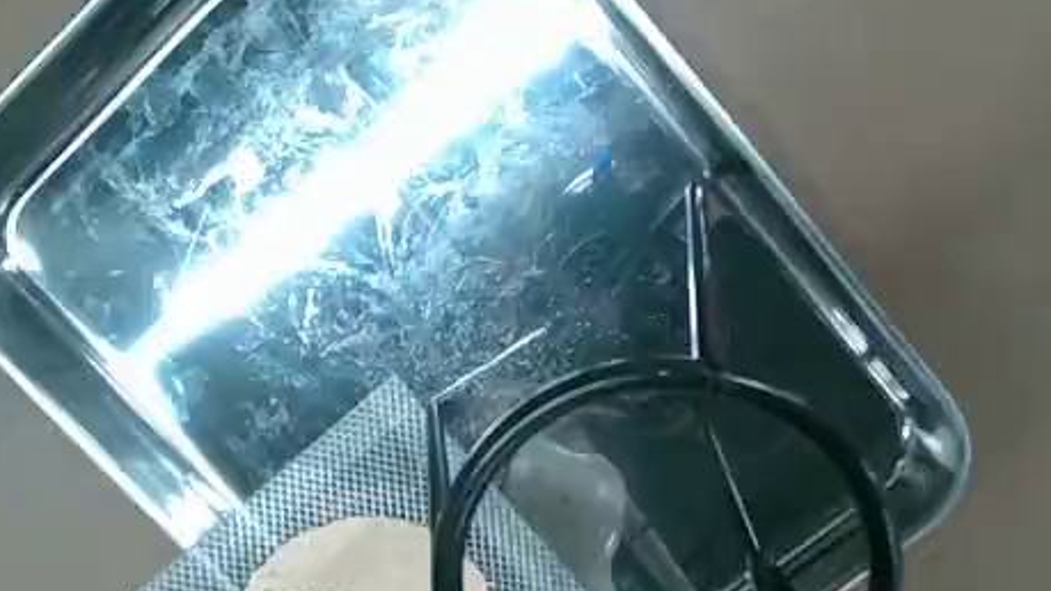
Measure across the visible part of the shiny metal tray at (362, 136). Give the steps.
Physical size: about 20.9 cm
Edge pixels: (163, 527), (699, 85)
Apparent size = sqrt((699 - 163)^2 + (527 - 85)^2) = 695 px
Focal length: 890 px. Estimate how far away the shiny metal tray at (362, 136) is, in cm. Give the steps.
Depth = focal length * physical size / apparent size = 890 * 20.9 / 695 = 26.8 cm
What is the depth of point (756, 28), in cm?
24.9
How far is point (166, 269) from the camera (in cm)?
26.9
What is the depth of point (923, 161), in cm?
25.5
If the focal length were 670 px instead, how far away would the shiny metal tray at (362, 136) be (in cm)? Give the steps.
Depth = focal length * physical size / apparent size = 670 * 20.9 / 695 = 20.1 cm
